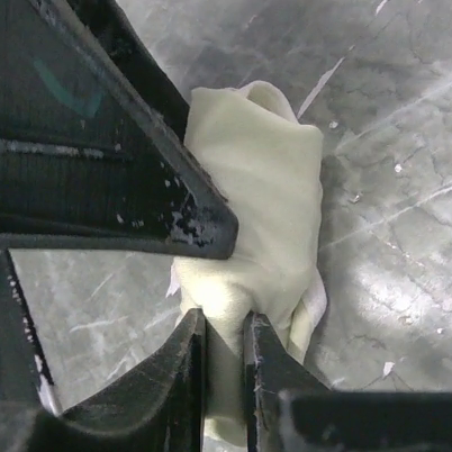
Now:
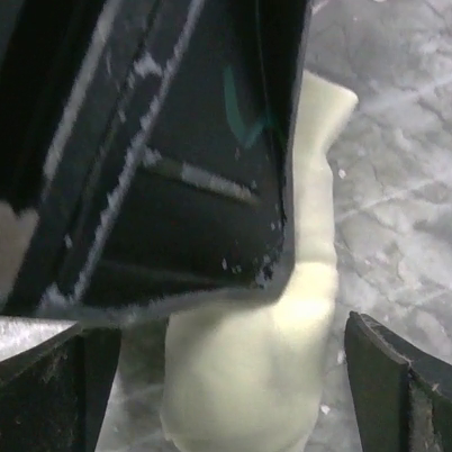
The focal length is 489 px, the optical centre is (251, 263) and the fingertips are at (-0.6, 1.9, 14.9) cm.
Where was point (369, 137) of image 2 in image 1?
[429, 124]
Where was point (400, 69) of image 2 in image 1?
out of view
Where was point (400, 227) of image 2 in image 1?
out of view
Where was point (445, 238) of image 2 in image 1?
out of view
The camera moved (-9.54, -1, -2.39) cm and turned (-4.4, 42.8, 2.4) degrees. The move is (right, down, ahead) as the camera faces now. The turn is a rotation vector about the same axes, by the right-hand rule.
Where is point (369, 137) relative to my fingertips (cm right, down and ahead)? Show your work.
Match in image 1: (429, 124)
Lens distortion: small
Without the rotation = (429, 124) rotated by (4.4, -42.8, -2.4) degrees = (38, 77)
Shift in x = 38 - 369 = -331 px
Pixels from centre = 38 - 251 = -213 px
Depth = (focal length * move right - pixels from centre * move ahead) / shift = (489 * (-9.54) - (-213) * (-2.39)) / (-331) = (-4665.06 - 509.07) / (-331) = -5174.13 / (-331) = 15.6 cm
Right of the camera = (x - centre x) * depth / focal length = (369 - 251) * 15.6 / 489 = 3.8 cm
Down from the camera = (y - centre y) * depth / focal length = (137 - 263) * 15.6 / 489 = -4.0 cm
Offset = (right, down, depth) - fingertips = (3.8, -4.0, 15.6) - (-0.6, 1.9, 14.9) = (4.4, -5.9, 0.7) cm
Is that point where the fingertips would close? no
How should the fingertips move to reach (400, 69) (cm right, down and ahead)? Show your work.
Match in image 1: out of view, so can't triangulate
Estimated depth ~ 15.7 cm
Right of the camera = (x - centre x) * depth / focal length = (400 - 251) * 15.7 / 489 = 4.8 cm
Down from the camera = (y - centre y) * depth / focal length = (69 - 263) * 15.7 / 489 = -6.2 cm
Offset = (right, down, depth) - fingertips = (4.8, -6.2, 15.7) - (-0.6, 1.9, 14.9) = (5.4, -8.1, 0.8) cm
Is that point where the fingertips would close? no
